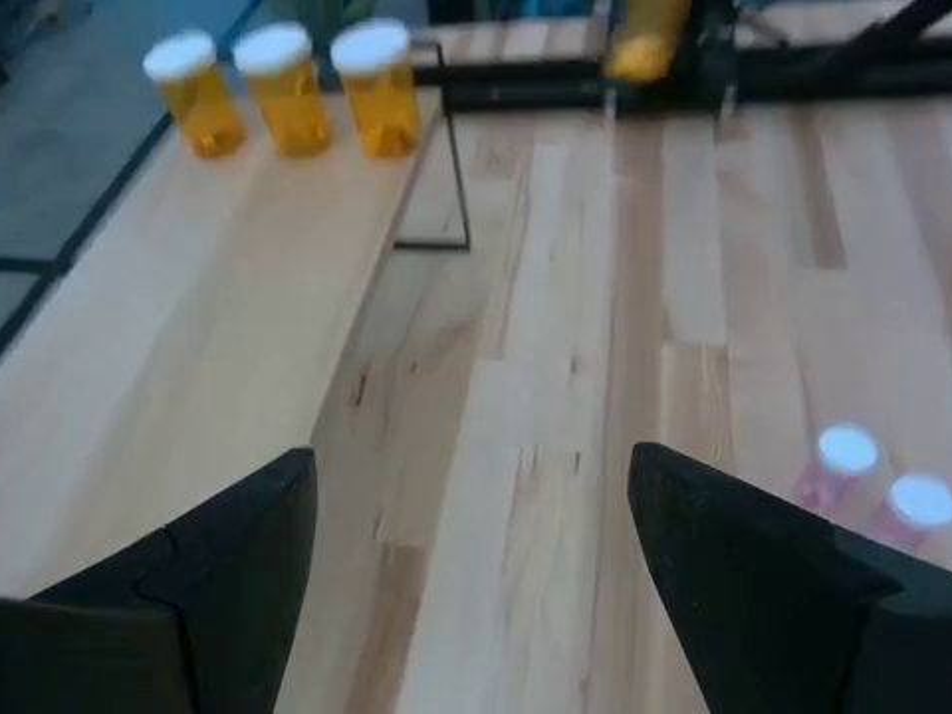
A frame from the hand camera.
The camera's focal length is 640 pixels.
1. In the camera's view, would moving the gripper a little to the right bring it sideways nearer to the small bottle at <845, 459>?
yes
2. With zero at the image's left edge, would a horizontal ruler reading at the white cap at <373, 42> exceed one at the small bottle at <845, 459>?
no
